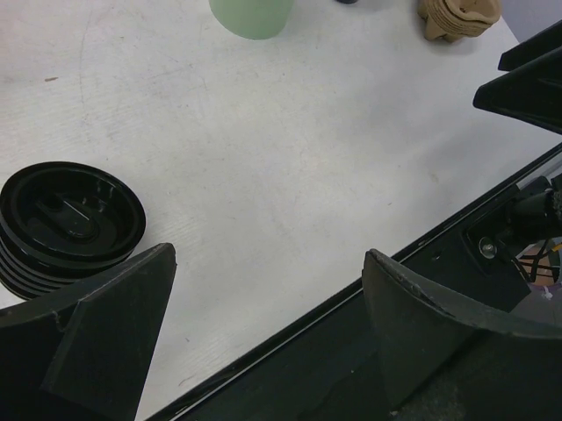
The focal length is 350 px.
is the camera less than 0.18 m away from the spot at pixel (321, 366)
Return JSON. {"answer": false}
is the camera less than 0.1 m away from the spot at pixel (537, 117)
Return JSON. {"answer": false}
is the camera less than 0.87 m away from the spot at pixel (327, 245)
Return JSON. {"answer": true}
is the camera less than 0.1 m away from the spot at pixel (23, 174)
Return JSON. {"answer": false}
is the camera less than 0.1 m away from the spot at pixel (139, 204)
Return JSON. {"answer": false}
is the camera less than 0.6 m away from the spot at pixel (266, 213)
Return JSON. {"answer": true}
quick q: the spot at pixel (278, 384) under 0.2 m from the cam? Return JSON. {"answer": false}
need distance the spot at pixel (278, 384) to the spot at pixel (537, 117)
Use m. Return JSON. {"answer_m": 0.314}
